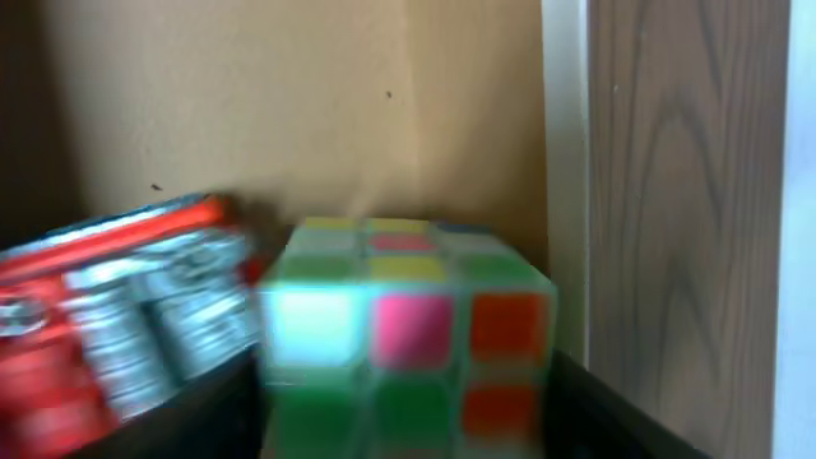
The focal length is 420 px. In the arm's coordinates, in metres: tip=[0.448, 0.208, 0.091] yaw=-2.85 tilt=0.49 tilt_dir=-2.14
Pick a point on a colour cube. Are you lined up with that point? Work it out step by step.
Colour cube: at (408, 333)
Where the gripper would land: (403, 379)
Gap right in the picture ≈ -0.004 m
Gap up in the picture ≈ 0.017 m
Picture right, in the arm's axes = (cos(yaw), sin(yaw)) = (cos(-2.85), sin(-2.85)) = (-0.958, -0.287)
Picture up, in the arm's axes = (-sin(yaw), cos(yaw)) = (0.287, -0.958)
Move = gap right · picture right + gap up · picture up = -0.004 · (-0.958, -0.287) + 0.017 · (0.287, -0.958) = (0.009, -0.015) m
Goal = tip + move = (0.448, 0.208) + (0.009, -0.015) = (0.457, 0.193) m
Length of the move = √(0.009² + (-0.015)²) = 0.017 m
Lined up (within 0.02 m)? 0.017 < 0.02, so yes
